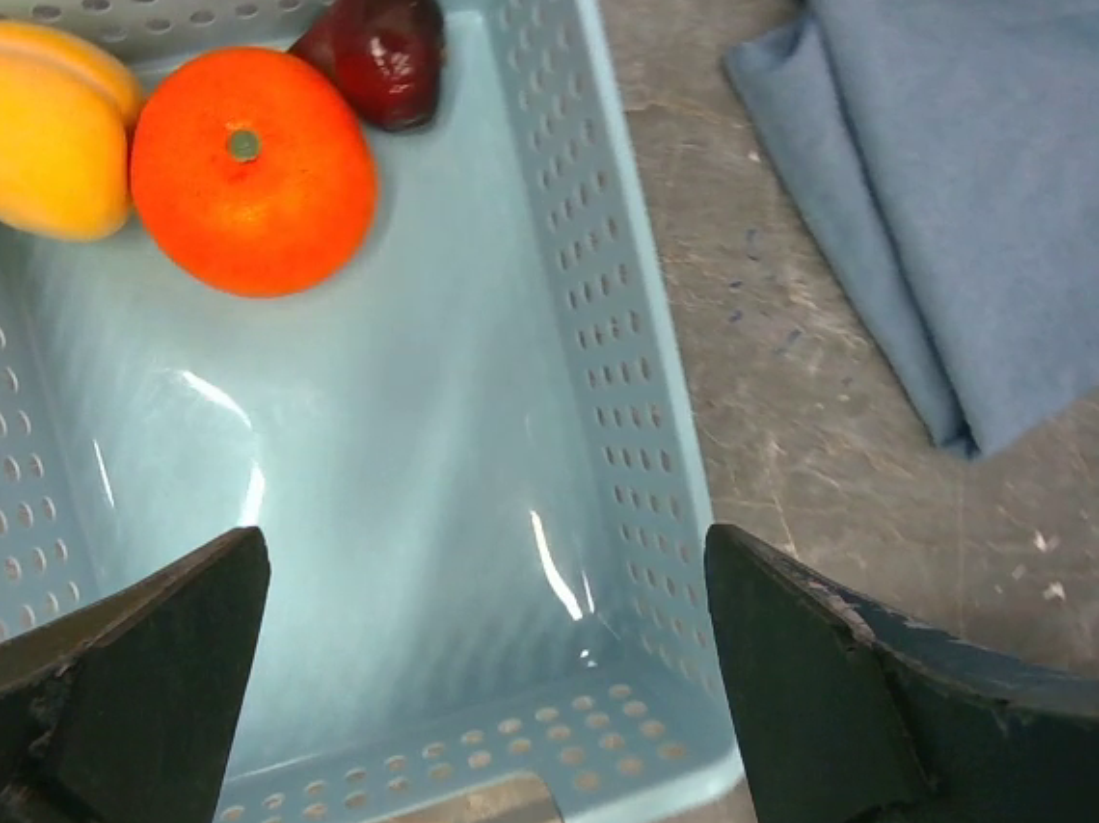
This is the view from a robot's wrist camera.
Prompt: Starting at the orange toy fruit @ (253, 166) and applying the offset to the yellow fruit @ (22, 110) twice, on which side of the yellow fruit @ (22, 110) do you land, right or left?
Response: left

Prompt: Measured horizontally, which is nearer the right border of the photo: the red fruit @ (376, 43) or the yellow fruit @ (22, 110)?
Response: the red fruit

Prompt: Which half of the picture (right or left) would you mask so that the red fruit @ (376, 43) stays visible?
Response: right

